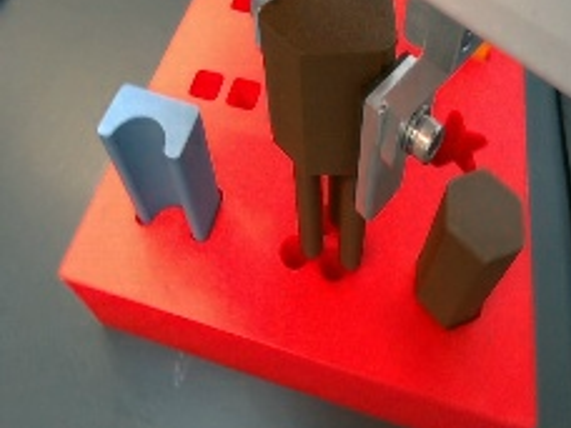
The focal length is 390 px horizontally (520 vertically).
Operator: Sliding the blue-grey block at (x=156, y=143) straight sideways out of the frame, which way is the longer trip, right or left?
Robot: Right.
Operator: Should the operator aim the camera further right or left to push the blue-grey block at (x=156, y=143) out of the frame sooner?
Robot: Right.
